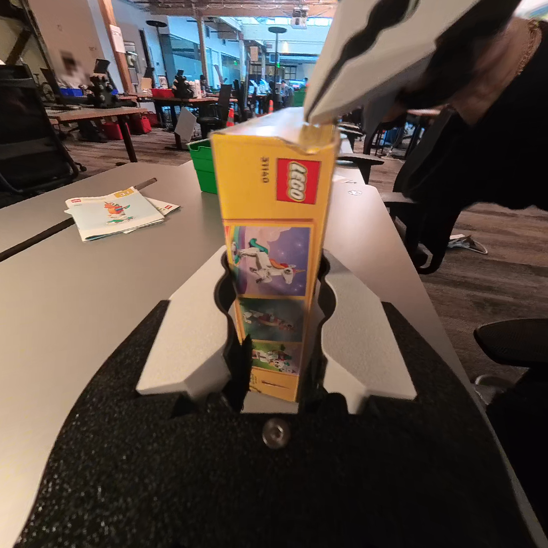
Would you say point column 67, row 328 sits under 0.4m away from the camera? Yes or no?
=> Yes.
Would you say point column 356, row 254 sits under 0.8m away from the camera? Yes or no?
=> Yes.
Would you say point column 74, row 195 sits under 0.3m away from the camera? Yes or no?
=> No.
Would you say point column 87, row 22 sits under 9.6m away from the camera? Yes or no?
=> Yes.
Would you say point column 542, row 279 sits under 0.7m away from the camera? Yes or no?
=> No.
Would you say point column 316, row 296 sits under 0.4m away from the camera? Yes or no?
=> Yes.
